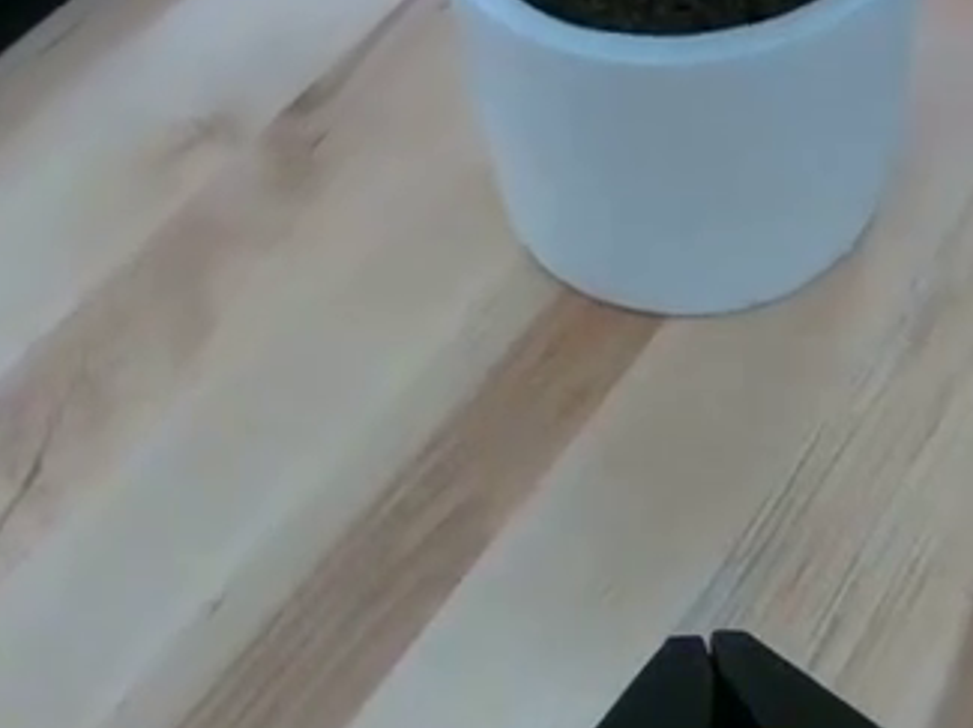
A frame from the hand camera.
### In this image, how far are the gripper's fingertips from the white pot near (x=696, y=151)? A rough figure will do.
Approx. 4 inches.

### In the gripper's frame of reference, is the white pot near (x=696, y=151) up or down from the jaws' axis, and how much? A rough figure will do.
2 inches up.

